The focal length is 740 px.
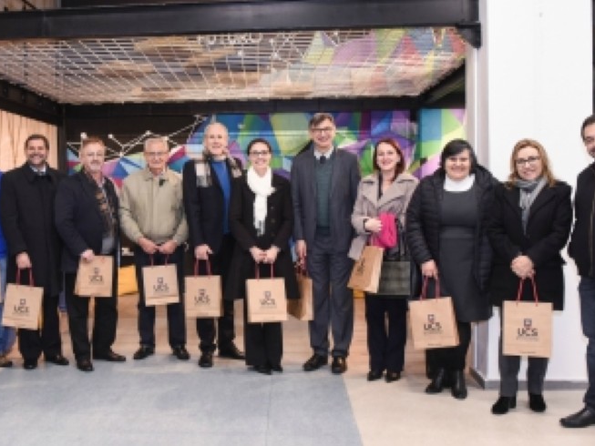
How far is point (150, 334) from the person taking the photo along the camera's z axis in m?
5.22

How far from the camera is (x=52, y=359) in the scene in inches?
195

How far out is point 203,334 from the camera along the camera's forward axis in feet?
16.4

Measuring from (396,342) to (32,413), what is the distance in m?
2.19

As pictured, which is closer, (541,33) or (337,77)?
(541,33)

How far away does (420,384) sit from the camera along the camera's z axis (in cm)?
458

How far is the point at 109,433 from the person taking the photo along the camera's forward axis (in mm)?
3526

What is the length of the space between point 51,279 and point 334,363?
6.35 feet

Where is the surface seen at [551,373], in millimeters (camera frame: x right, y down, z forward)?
(1481, 885, 4526)

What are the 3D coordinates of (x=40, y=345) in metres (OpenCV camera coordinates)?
(-1.76, 0.84, 4.93)

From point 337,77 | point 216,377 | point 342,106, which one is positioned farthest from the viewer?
point 342,106

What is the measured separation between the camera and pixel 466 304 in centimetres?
409

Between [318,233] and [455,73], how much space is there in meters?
3.33

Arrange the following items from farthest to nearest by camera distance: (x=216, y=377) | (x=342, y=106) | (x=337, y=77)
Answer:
(x=342, y=106)
(x=337, y=77)
(x=216, y=377)

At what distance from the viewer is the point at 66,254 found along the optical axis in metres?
4.84

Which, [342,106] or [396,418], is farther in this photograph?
[342,106]

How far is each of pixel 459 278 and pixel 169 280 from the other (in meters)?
1.86

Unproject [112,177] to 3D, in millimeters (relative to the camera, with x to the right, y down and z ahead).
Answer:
(-2409, -589, 9481)

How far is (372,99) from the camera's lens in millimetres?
9397

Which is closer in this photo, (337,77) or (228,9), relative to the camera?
(228,9)

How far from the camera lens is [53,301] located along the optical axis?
488 centimetres

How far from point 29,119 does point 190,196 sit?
4556 mm

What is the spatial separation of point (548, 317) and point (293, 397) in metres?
1.42
